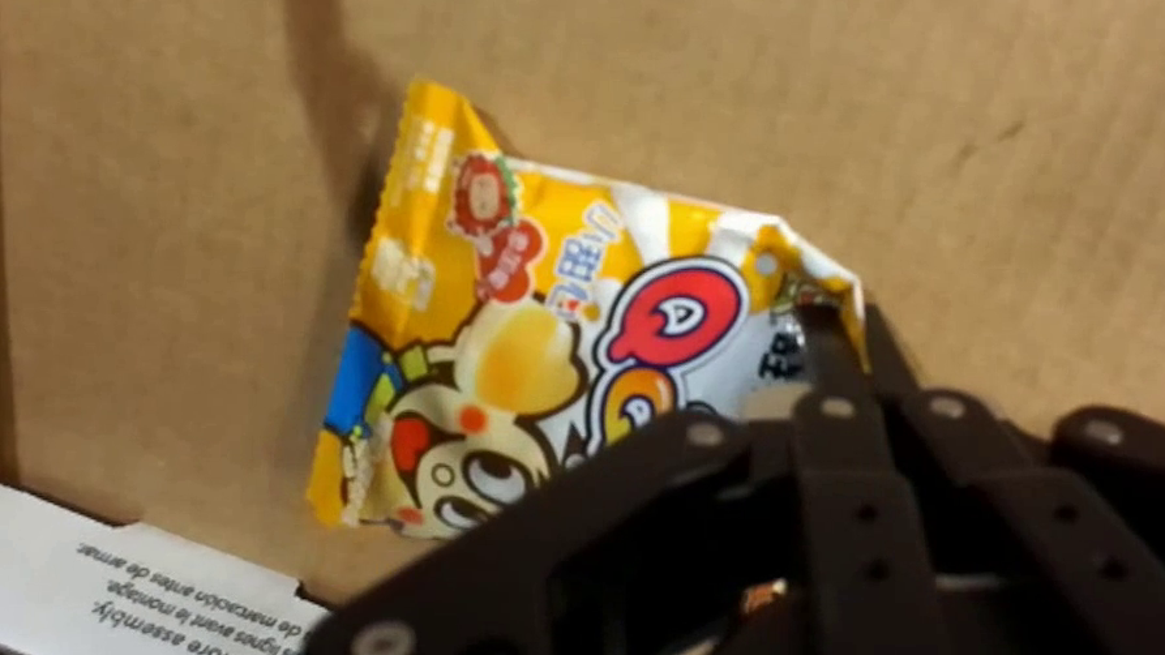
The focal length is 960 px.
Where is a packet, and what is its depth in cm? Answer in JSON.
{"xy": [575, 300], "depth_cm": 16.6}
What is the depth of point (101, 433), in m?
0.223
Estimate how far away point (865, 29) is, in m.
0.159
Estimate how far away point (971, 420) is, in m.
0.127
